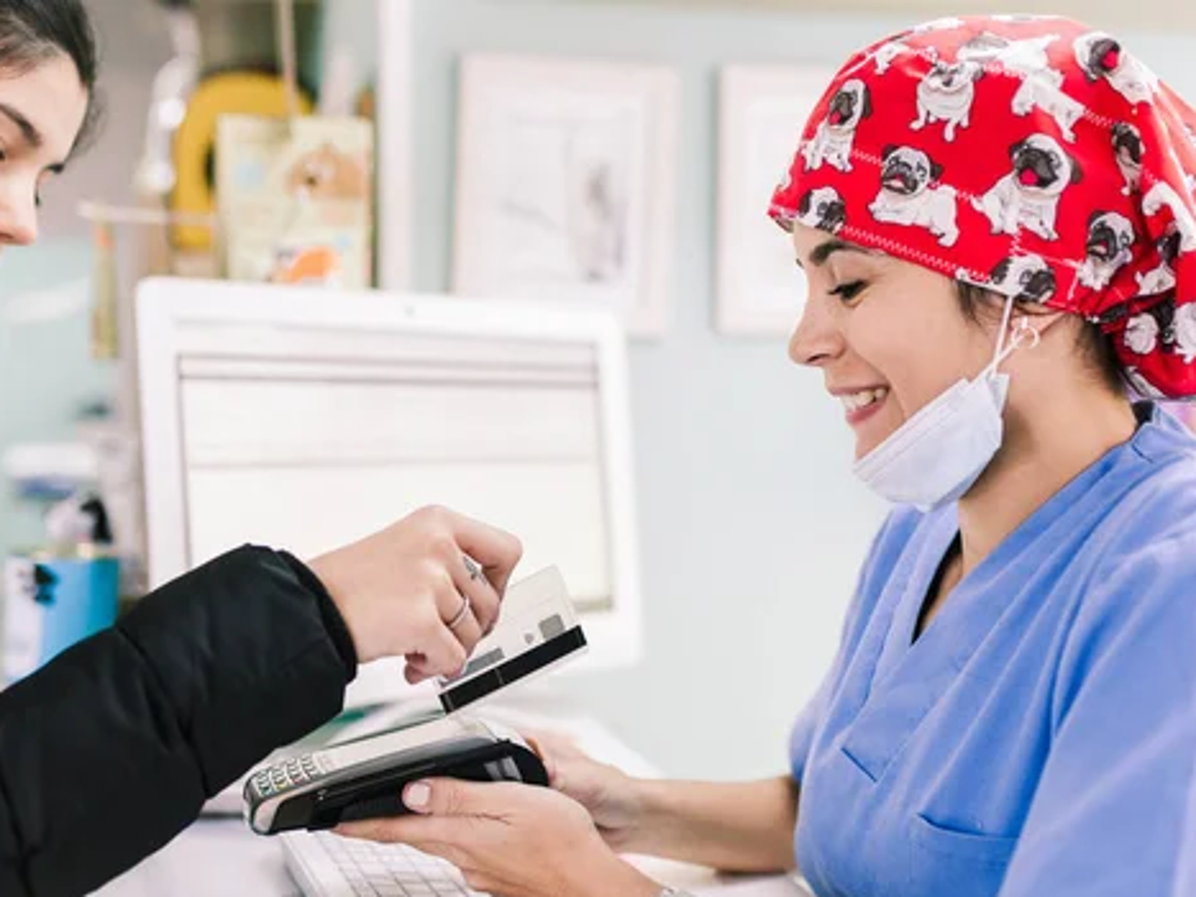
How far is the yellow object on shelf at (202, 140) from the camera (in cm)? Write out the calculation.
Endpoints: (273, 73), (173, 247)
Physical span ≈ 38.5 cm
Span in pixels = sqrt((273 - 173)^2 + (247 - 73)^2) = 201 px
Focal length ≈ 1250 px
Depth = focal length * physical span / span in pixels = 1250 * 38.5 / 201 = 239.4 cm
